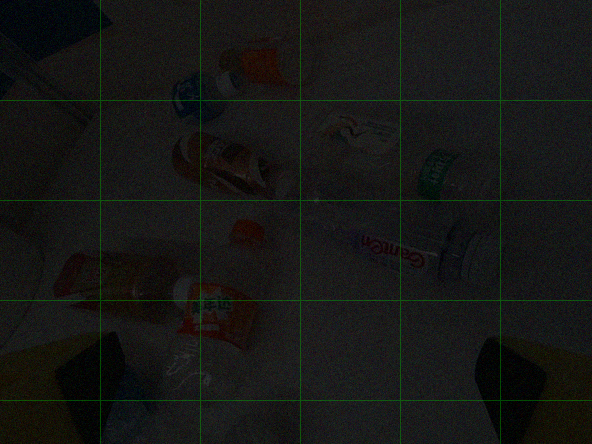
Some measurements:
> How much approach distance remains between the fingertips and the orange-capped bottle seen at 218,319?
5.6 inches.
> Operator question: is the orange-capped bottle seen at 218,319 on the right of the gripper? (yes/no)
no
